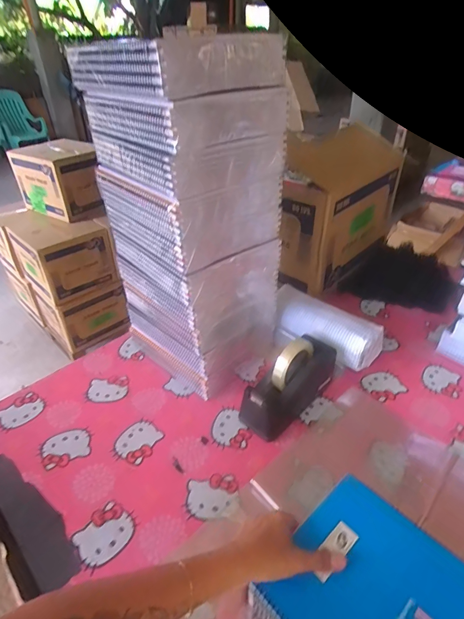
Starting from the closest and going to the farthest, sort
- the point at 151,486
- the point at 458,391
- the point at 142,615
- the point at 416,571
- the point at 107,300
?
1. the point at 142,615
2. the point at 416,571
3. the point at 151,486
4. the point at 458,391
5. the point at 107,300

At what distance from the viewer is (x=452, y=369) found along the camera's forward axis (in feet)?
2.65

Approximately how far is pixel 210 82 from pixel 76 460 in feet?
2.05

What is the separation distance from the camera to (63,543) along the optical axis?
1.767 ft

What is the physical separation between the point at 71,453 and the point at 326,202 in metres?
0.73

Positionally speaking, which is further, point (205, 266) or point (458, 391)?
point (458, 391)

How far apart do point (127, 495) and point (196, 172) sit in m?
0.50

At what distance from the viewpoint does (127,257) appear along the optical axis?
772 millimetres

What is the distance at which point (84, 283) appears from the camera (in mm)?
1993

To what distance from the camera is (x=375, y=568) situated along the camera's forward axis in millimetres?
467

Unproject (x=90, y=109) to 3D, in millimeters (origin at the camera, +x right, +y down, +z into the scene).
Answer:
(-230, -327, 613)

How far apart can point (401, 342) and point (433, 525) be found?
43.2 cm

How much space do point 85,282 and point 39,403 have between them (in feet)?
4.44

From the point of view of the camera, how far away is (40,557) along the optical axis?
52.5cm

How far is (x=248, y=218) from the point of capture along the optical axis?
2.016 ft

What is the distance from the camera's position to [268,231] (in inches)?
26.06

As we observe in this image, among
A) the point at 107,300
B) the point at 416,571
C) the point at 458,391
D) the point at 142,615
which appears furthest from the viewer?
the point at 107,300

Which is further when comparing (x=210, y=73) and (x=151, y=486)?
(x=151, y=486)

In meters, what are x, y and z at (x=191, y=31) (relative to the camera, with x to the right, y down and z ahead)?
(-0.047, -0.322, 0.435)

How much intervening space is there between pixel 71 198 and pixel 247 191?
5.844ft

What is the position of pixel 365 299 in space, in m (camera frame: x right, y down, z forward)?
(0.361, -0.026, 1.018)

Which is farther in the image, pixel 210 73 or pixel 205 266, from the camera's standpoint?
pixel 205 266

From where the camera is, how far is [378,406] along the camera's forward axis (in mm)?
734
